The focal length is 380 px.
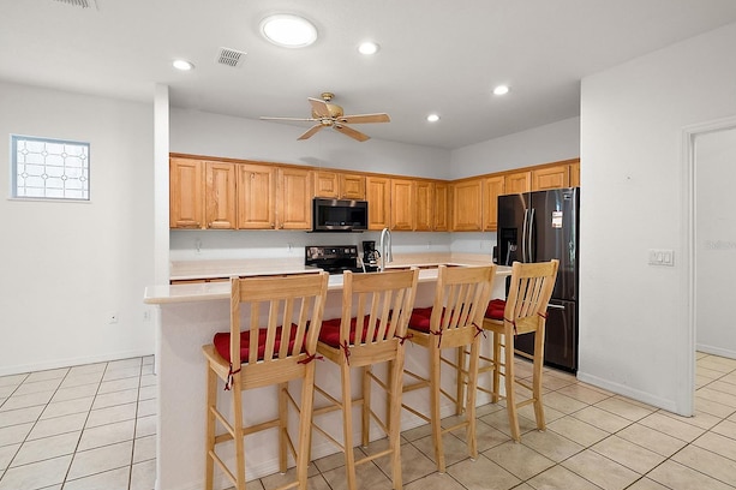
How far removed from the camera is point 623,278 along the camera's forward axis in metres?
3.16

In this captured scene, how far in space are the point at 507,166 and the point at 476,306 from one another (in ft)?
12.4

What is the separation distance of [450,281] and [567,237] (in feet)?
7.22

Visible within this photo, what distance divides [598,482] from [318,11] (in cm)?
321

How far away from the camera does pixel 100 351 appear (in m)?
3.95

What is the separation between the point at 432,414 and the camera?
2124 mm

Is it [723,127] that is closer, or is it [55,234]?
[723,127]

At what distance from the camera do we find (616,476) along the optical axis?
6.91 ft

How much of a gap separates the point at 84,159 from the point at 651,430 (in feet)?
18.0

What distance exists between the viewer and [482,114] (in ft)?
14.8

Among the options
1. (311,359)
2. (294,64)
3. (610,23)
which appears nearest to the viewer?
(311,359)

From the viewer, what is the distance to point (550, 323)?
151 inches

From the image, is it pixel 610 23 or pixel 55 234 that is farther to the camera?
pixel 55 234

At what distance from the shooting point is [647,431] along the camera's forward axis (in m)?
2.59

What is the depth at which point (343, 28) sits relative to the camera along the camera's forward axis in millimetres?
2621

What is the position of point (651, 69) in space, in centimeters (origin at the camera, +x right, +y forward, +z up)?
(222, 299, 138)

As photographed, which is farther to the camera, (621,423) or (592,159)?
(592,159)

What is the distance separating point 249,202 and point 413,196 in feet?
8.01

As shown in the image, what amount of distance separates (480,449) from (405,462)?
0.50 meters

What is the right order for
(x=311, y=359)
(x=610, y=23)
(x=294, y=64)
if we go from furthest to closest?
(x=294, y=64), (x=610, y=23), (x=311, y=359)

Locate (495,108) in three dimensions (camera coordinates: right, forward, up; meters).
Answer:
(1.44, 4.29, 1.54)

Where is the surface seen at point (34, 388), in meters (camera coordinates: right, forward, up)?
(-2.90, 3.25, -1.24)

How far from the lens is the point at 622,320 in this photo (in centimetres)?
317
